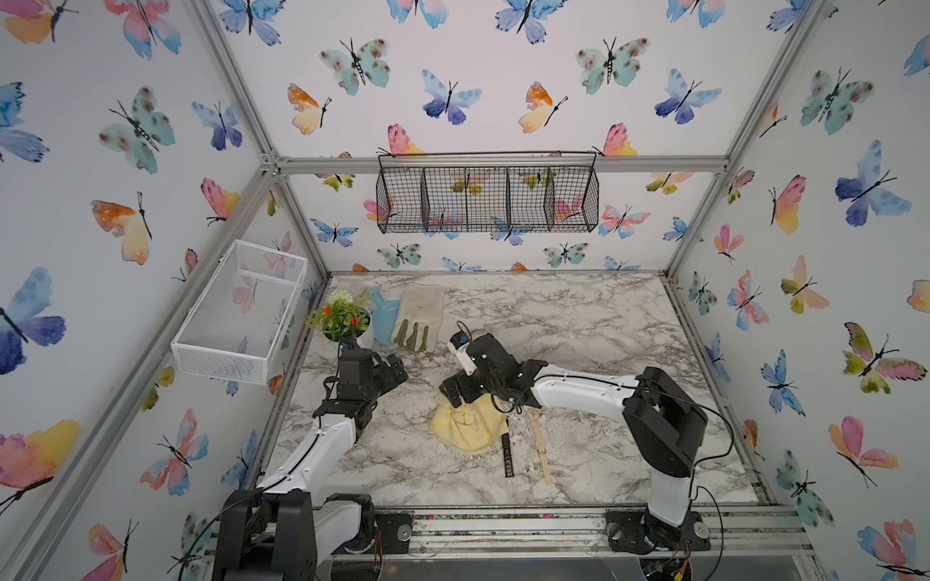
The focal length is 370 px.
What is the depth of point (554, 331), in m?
1.08
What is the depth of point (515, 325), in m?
1.10
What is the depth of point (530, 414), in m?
0.92
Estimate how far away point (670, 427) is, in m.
0.48
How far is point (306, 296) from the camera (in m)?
1.18
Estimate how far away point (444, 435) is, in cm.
88.3
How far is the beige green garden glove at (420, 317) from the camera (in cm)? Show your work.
Physical size ~ 12.4 cm
Edges: (400, 314), (440, 320)
Size in the image = sqrt((440 - 400)**2 + (320 - 314)**2) = 40 px
Distance from the camera = focal length * physical size / size in the image = 370 * 12.4 / 40 = 114.7 cm
